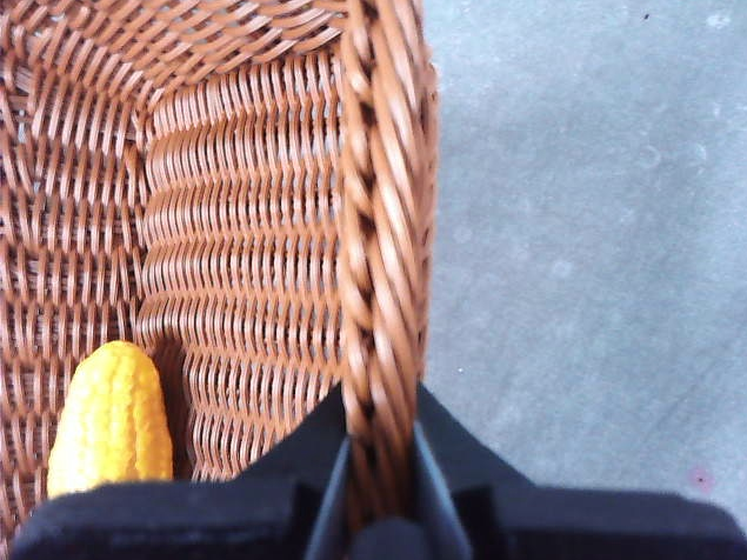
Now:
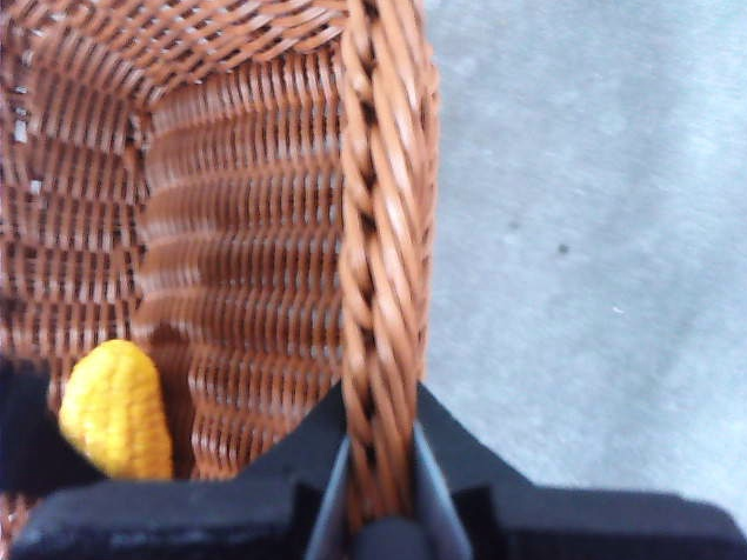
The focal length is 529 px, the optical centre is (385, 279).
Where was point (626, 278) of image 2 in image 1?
[467, 345]
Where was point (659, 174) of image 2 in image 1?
[492, 272]
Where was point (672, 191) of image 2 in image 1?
[500, 284]
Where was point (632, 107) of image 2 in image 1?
[476, 224]
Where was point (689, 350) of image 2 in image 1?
[509, 401]
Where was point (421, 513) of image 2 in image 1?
on the gripper
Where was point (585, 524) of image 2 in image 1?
on the gripper
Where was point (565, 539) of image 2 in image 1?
on the gripper
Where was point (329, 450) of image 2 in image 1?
on the gripper
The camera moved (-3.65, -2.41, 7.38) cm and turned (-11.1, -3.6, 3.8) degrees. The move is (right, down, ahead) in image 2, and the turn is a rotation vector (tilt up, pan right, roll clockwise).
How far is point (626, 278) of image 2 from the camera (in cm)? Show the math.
In image 1: (467, 345)
Lens distortion: small
Without the rotation = (467, 345) rotated by (11.1, 3.6, -3.8) degrees = (502, 236)
Shift in x = 502 - 626 = -124 px
Pixels from centre = 502 - 385 = 117 px
Depth = (focal length * move right - pixels from centre * move ahead) / shift = (529 * (-3.65) - 117 * 7.38) / (-124) = (-1930.85 - 863.46) / (-124) = -2794.31 / (-124) = 22.5 cm
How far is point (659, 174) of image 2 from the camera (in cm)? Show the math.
In image 1: (492, 272)
Lens distortion: small
Without the rotation = (492, 272) rotated by (11.1, 3.6, -3.8) degrees = (526, 158)
Shift in x = 526 - 659 = -133 px
Pixels from centre = 526 - 385 = 141 px
Depth = (focal length * move right - pixels from centre * move ahead) / shift = (529 * (-3.65) - 141 * 7.38) / (-133) = (-1930.85 - 1040.58) / (-133) = -2971.43 / (-133) = 22.3 cm
